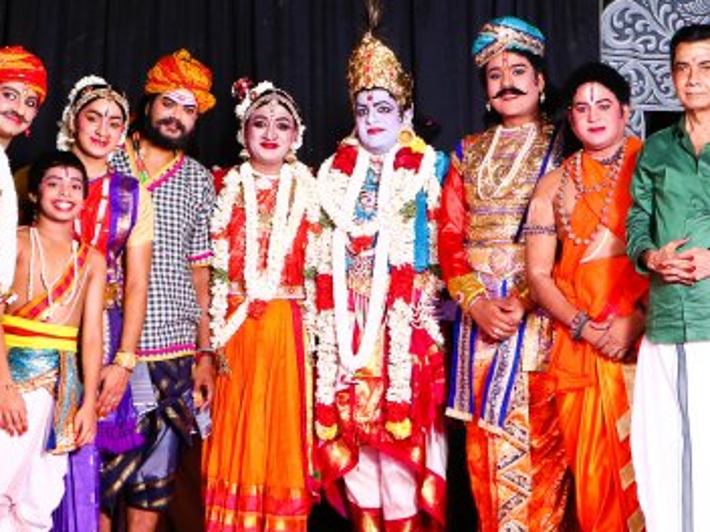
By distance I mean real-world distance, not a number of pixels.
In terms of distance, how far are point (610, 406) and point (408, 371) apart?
745mm

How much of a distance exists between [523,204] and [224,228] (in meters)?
1.12

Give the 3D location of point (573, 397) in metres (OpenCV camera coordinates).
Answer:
(0.74, 0.45, 5.75)

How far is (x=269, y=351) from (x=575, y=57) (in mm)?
1882

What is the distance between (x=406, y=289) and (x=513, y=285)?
39 cm

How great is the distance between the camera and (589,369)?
5725mm

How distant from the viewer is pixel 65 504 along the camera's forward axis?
5.92 m

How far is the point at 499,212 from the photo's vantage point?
5.99 metres

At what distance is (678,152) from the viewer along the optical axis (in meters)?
5.52

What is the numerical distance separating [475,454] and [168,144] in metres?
1.61

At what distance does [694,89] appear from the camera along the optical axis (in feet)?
18.0

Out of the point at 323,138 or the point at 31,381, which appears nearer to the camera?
the point at 31,381

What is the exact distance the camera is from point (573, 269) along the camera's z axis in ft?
19.1

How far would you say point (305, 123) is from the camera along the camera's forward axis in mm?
7091

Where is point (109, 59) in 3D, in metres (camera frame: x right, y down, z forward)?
(-1.03, -0.87, 7.11)

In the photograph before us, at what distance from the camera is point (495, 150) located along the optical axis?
20.0 ft

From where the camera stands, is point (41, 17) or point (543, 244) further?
point (41, 17)

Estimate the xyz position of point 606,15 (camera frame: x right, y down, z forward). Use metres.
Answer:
(1.03, -1.03, 6.97)

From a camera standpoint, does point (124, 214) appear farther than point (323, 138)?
No

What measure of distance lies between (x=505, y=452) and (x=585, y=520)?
0.36 metres

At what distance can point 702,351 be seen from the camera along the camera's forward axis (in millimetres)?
5373
